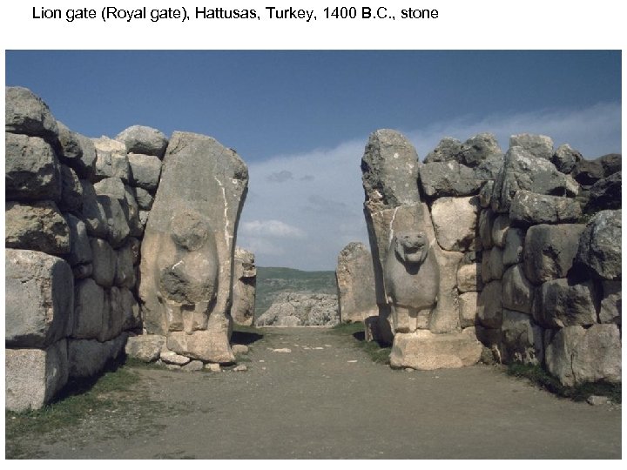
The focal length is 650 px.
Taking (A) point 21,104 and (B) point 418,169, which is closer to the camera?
(A) point 21,104

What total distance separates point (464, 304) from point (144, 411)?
181 inches

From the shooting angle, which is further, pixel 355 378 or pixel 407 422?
pixel 355 378

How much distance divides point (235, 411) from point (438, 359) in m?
3.11

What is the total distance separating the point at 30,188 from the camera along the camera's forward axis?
548cm

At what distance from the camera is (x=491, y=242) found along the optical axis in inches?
324

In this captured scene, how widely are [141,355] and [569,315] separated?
4.99 metres

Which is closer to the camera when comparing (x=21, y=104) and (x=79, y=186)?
(x=21, y=104)

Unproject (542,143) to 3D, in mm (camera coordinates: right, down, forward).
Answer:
(3018, -1213, 8547)

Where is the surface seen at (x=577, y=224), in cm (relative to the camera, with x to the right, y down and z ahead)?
(279, -11, 682)

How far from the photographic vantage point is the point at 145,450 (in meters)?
4.52

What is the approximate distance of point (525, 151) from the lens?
25.5 feet

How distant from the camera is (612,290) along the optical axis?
5754 millimetres

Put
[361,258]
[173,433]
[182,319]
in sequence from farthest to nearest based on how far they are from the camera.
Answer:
[361,258], [182,319], [173,433]

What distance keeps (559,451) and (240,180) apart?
19.3ft

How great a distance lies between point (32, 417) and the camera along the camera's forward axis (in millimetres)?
5152

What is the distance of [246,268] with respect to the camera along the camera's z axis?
14.6 m

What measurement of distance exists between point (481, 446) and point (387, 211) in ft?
15.8

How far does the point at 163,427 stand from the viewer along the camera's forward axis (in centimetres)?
522

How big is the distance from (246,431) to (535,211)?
3964 mm

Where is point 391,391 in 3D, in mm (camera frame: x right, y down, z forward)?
(819, 1642, 6801)

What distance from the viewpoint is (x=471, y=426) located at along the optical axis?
5.14 meters

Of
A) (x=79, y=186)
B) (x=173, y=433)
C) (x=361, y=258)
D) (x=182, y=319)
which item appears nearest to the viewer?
(x=173, y=433)
